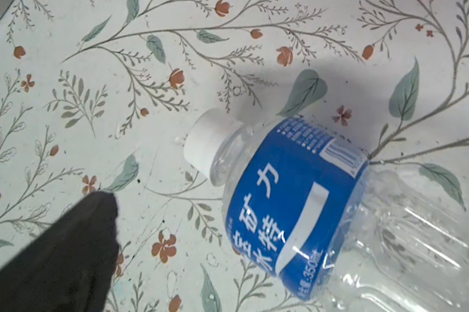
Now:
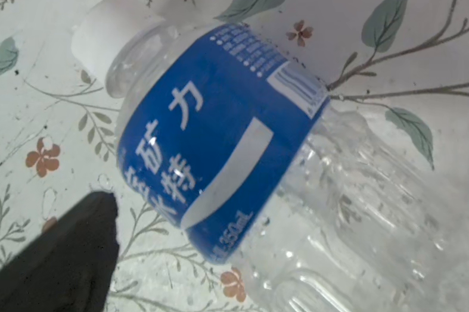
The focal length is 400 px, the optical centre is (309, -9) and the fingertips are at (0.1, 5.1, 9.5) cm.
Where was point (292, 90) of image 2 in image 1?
[338, 159]
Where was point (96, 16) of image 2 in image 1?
[199, 128]
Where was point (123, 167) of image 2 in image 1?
[231, 233]
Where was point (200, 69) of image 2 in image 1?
[273, 154]
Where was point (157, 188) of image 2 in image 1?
[256, 243]
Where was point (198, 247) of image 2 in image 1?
[288, 287]
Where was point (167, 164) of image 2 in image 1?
[261, 224]
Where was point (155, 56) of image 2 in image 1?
[241, 151]
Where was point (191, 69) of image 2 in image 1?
[267, 155]
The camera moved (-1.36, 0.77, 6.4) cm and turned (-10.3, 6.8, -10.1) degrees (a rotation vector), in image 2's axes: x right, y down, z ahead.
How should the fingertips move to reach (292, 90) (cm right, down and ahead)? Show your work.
Same point in image 1: (338, 159)
Lens distortion: small, but non-square pixels can throw off triangulation
Estimated depth ≈ 13.0 cm
Right of the camera ≈ -0.6 cm
Down from the camera ≈ 3.0 cm
Offset = (right, down, depth) - fingertips = (-0.6, 3.0, 13.0) - (0.1, 5.1, 9.5) = (-0.7, -2.1, 3.5) cm
Would the fingertips close on that exact spot? no
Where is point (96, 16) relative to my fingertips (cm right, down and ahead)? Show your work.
Same point in image 1: (199, 128)
Lens distortion: small
With the camera's turn undone = (199, 128) rotated by (10.3, -6.8, 10.1) degrees = (135, 31)
Parallax in x = 135 - 96 = 39 px
Pixels from centre = 135 - 309 = -174 px
Depth = (focal length · move right - pixels from centre · move ahead) / parallax = (400 · (-1.36) - (-174) · 6.4) / 39 = (-544 - (-1113.6)) / 39 = 569.6 / 39 = 14.6 cm
Right of the camera = (x - centre x) · depth / focal length = (96 - 309) · 14.6 / 400 = -7.8 cm
Down from the camera = (y - centre y) · depth / focal length = (16 - (-9)) · 14.6 / 400 = 0.9 cm
Offset = (right, down, depth) - fingertips = (-7.8, 0.9, 14.6) - (0.1, 5.1, 9.5) = (-7.9, -4.2, 5.1) cm
Would the fingertips close on that exact spot? no
